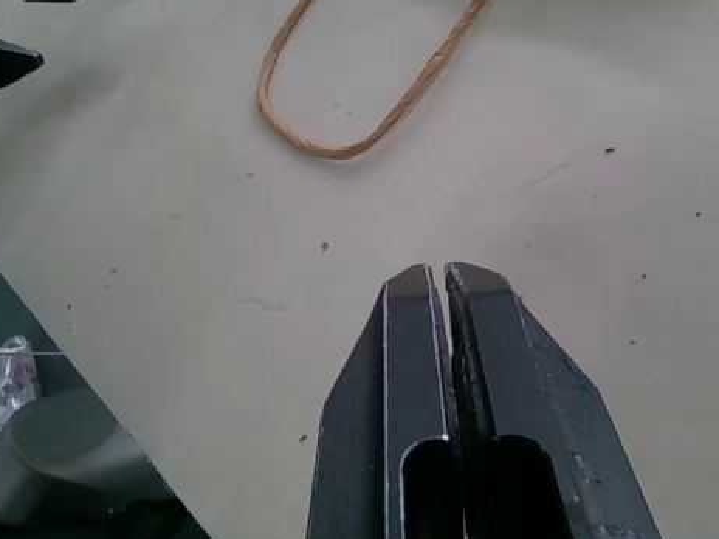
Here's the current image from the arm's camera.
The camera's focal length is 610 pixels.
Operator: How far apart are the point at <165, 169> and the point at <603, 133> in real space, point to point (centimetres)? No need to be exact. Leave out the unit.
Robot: 16
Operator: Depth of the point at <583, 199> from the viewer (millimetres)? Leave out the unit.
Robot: 147
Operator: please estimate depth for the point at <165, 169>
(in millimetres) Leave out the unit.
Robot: 236
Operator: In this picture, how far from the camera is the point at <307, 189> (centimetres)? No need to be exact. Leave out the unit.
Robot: 19
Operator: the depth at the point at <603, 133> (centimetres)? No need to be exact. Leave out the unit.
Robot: 15
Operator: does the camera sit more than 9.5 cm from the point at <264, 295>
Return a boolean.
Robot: True
